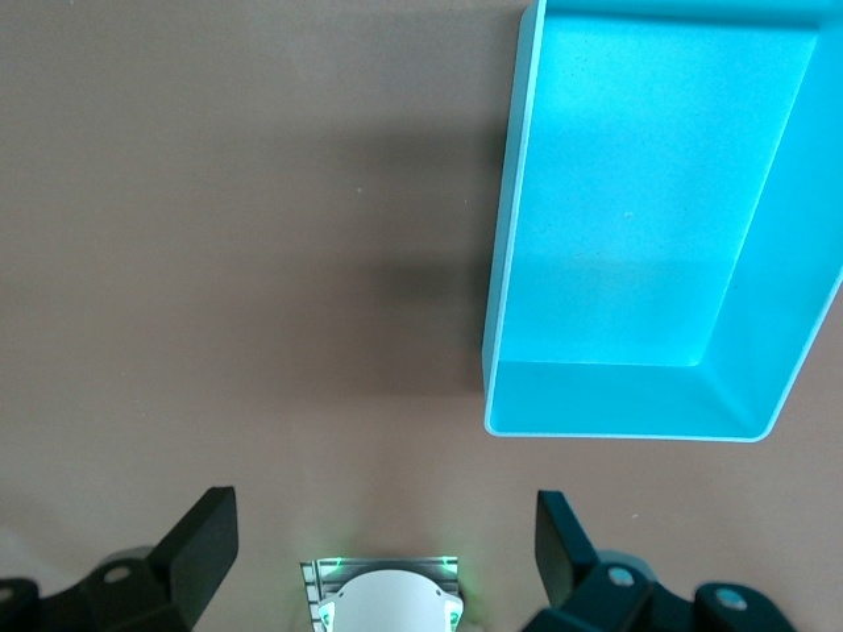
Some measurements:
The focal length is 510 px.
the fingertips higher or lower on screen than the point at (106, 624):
Higher.
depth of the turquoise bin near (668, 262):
453 mm.
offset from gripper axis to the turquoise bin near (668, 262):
Right 231 mm, up 75 mm.
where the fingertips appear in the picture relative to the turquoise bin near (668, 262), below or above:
Below.
